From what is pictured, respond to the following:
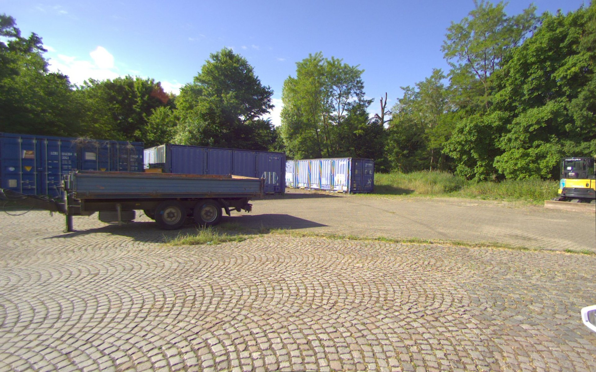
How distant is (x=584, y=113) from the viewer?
21.9 metres

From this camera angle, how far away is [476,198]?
18.1m

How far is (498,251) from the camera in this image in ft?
20.6

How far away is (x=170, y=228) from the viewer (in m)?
7.80

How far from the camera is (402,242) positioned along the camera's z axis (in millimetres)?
6968

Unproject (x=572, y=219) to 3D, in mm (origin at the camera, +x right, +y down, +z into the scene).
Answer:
(9733, 1089, 10942)

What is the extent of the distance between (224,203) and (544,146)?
2649 centimetres

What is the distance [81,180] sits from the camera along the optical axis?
6697 mm

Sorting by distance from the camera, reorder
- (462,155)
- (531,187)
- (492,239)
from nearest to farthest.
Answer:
(492,239)
(531,187)
(462,155)

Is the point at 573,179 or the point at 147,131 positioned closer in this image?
the point at 573,179

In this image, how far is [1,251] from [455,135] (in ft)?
105

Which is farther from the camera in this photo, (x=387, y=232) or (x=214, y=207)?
(x=214, y=207)

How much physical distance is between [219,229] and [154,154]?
11230mm

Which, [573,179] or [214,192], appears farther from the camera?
[573,179]

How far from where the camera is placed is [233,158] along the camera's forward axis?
17402 millimetres

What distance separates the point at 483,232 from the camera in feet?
27.7

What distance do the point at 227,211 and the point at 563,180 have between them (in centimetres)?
1689

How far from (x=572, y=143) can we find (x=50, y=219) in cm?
3150

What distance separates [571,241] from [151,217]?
37.4ft

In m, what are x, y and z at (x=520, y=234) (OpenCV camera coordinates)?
(6.04, 1.22, 8.37)

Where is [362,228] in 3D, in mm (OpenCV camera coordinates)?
(1766, 1083, 8661)

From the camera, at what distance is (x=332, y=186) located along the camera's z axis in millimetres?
24135

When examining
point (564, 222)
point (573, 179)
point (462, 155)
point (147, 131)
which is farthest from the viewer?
point (147, 131)
